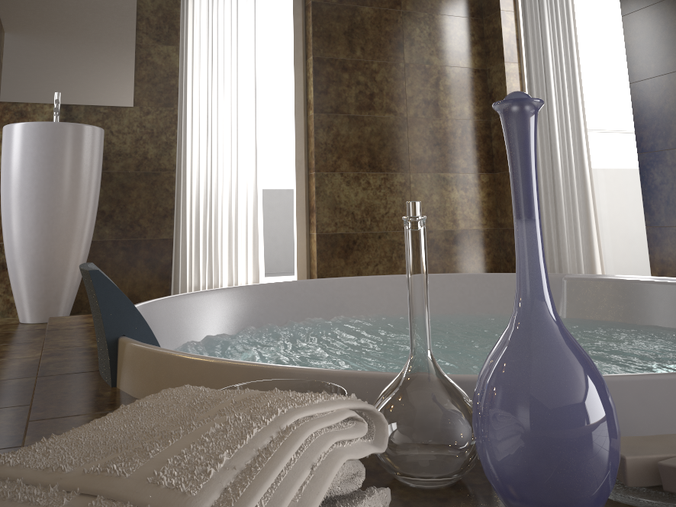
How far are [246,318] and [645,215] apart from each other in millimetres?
2118

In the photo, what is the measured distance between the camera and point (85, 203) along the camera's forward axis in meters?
3.10

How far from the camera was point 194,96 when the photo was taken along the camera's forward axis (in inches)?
143

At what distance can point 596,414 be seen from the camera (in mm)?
643

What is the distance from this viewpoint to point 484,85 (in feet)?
14.3

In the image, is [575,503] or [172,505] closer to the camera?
[172,505]

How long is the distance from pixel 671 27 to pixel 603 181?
52.4 inches

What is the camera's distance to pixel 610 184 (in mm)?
4161

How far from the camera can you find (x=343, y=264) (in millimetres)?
4003

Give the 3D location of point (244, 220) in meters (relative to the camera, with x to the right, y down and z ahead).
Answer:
(-0.52, -0.18, 3.73)

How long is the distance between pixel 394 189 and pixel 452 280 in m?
1.61

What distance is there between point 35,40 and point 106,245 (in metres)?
1.14

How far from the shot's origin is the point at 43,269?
3.04 m

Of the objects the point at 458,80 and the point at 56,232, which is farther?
the point at 458,80

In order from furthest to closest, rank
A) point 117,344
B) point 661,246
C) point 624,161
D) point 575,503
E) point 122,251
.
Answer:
point 624,161 > point 122,251 > point 661,246 > point 117,344 > point 575,503

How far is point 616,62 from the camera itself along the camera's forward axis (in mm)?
4104

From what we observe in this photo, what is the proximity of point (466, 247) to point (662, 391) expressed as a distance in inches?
137

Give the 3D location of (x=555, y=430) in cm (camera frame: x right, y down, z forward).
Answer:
(19, 15, 63)

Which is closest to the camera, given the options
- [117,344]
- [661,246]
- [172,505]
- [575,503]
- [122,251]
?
[172,505]

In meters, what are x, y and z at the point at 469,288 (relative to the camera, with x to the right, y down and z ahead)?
(0.49, 0.12, 2.56)

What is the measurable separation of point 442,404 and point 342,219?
10.7ft

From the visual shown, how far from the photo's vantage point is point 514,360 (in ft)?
2.18

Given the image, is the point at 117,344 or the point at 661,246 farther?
the point at 661,246
